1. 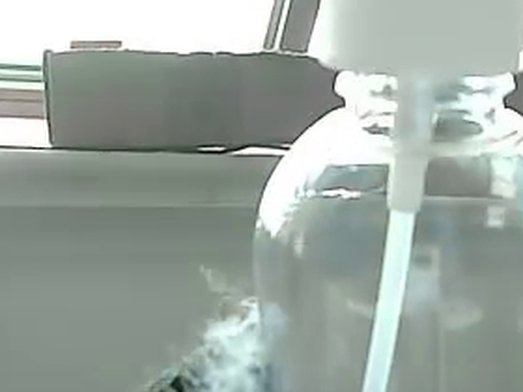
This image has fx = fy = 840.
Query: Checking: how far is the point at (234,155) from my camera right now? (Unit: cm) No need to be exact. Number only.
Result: 45
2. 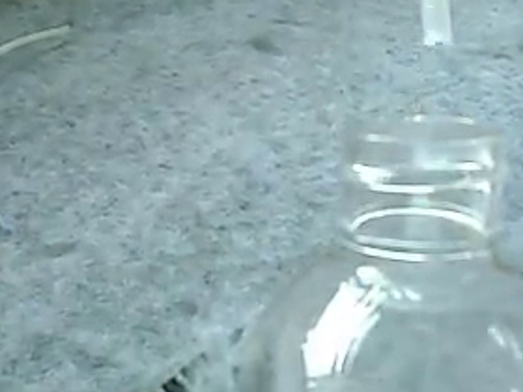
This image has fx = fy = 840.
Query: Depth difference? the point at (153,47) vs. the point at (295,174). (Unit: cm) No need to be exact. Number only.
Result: 7
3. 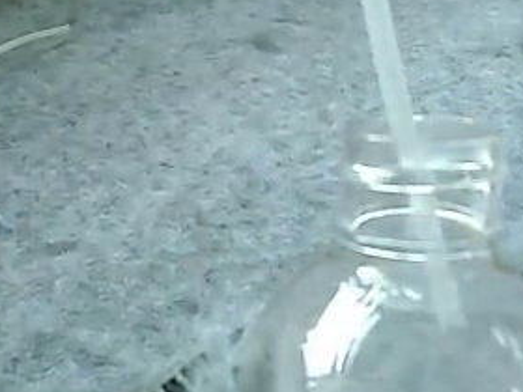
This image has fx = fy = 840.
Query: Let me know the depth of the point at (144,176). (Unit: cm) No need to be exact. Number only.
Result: 34
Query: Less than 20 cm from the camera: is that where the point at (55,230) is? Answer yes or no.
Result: no
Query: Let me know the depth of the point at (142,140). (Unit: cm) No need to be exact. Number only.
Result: 35
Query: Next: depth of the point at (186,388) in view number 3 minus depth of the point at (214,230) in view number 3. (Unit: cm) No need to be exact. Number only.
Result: -19
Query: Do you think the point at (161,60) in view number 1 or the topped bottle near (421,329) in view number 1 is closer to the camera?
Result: topped bottle near (421,329) in view number 1
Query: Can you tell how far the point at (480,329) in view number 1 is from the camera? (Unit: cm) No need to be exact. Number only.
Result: 10
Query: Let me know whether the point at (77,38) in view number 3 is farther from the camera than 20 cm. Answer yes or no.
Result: yes
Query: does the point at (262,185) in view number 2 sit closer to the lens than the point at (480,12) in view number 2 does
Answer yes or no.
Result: yes
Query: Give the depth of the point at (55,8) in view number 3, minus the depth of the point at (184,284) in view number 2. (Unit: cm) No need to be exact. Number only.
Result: 15
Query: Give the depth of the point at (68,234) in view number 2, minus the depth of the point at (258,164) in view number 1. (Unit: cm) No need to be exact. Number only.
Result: -14
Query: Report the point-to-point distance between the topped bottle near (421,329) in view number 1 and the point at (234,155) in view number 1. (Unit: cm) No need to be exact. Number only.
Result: 35
